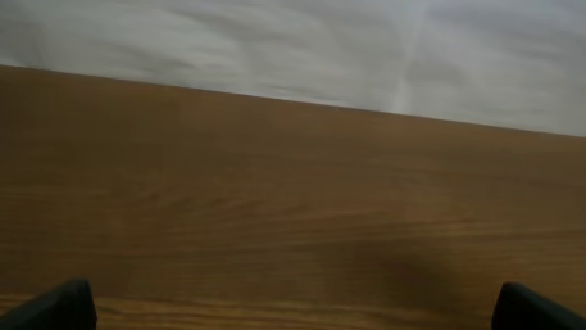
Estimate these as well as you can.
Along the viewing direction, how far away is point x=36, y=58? About 0.583 meters
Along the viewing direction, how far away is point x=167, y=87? About 0.611 meters
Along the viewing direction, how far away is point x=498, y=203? About 0.491 meters
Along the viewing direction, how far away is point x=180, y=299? About 0.301 meters
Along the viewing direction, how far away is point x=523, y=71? About 0.664 meters
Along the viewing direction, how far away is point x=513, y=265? About 0.400 meters
